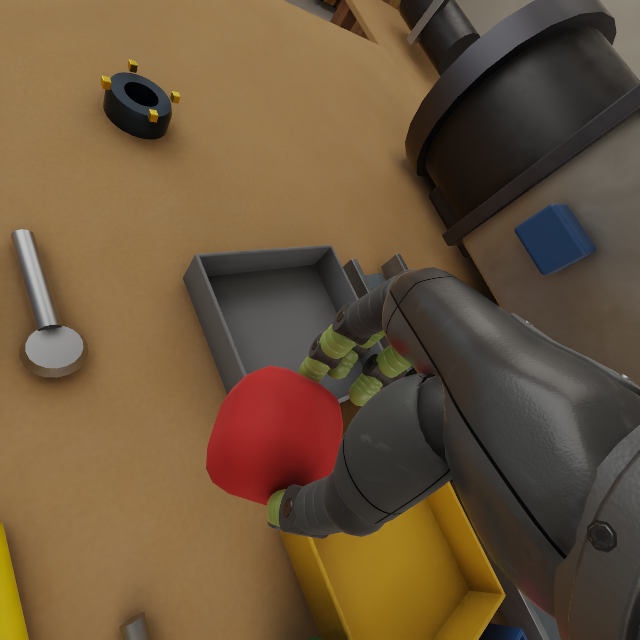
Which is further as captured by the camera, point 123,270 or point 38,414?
point 123,270

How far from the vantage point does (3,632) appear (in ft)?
0.679

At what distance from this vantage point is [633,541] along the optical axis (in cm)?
5.1

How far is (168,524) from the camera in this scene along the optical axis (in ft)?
0.942

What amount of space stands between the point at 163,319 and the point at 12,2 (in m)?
0.409

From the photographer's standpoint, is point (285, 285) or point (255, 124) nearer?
point (285, 285)

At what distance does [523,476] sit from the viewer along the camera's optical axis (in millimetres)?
68

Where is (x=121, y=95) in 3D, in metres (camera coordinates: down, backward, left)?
(-0.243, -0.408, 0.215)

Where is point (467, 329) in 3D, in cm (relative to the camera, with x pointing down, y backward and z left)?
(0.2, -9.8, -3.8)

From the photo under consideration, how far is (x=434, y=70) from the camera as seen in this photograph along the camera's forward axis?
8.492ft

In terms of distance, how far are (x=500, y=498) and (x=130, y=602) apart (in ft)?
0.963

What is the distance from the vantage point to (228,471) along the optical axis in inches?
6.52

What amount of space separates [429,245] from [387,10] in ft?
9.091

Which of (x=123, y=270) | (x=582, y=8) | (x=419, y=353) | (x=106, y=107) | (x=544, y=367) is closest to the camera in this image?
(x=544, y=367)

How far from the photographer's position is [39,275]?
297 millimetres

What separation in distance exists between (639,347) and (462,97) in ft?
1.503

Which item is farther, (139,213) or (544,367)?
(139,213)

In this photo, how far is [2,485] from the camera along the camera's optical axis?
0.809ft

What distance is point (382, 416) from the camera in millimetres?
100

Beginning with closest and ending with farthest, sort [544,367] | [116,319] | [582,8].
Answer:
[544,367] < [116,319] < [582,8]

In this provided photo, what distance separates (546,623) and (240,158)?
0.693 meters

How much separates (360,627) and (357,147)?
2.315ft

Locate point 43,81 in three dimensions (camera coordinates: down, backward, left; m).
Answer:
(-0.251, -0.397, 0.292)
